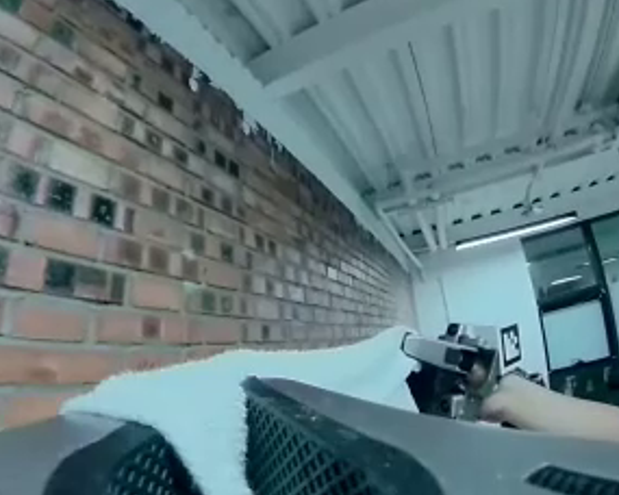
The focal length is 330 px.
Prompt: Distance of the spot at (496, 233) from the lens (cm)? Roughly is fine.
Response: 331 centimeters

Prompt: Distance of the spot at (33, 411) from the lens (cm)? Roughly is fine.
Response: 29 centimeters

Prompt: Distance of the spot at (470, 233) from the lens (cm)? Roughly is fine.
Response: 400 centimeters

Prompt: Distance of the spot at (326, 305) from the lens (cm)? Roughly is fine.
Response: 128 centimeters

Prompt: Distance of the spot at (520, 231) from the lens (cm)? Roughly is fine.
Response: 317 centimeters

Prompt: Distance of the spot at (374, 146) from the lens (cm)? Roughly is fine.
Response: 220 centimeters

